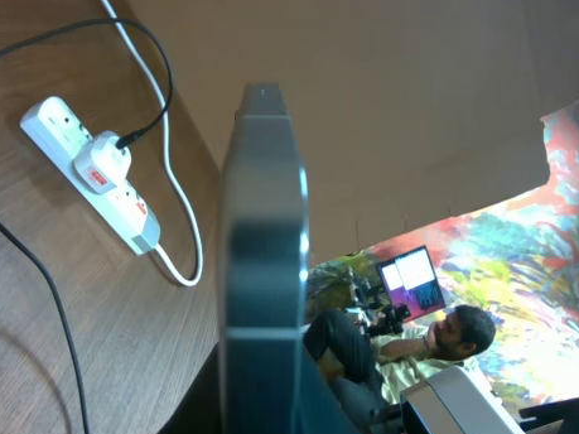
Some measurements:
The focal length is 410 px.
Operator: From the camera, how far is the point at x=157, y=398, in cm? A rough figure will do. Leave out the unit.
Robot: 44
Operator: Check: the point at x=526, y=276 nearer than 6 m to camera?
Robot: yes
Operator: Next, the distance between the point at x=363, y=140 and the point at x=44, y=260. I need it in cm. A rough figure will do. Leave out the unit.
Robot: 67
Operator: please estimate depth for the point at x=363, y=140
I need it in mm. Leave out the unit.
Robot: 871
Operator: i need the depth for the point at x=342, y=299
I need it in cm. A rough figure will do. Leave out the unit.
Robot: 249
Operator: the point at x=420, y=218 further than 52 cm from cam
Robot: yes
